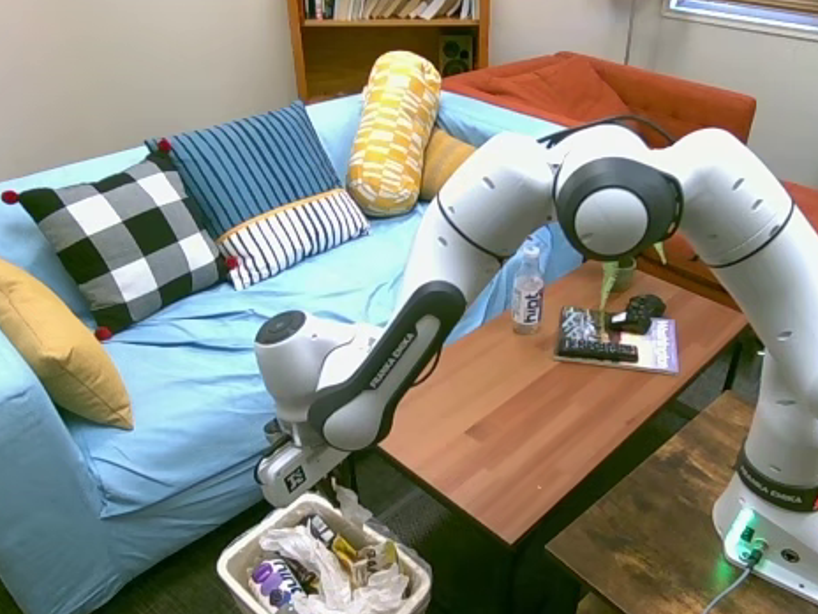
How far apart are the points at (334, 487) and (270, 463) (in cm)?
13.6
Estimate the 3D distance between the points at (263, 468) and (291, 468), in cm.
4.0
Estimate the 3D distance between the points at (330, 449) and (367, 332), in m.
0.203
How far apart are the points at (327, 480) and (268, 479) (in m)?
0.110
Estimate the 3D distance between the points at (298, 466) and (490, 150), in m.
0.506
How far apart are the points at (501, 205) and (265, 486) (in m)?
0.505
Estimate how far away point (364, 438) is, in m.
0.826
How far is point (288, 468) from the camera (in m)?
0.944
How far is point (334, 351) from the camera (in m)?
0.886
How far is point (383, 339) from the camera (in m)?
0.791
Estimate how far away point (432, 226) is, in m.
0.777
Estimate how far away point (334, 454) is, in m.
1.008
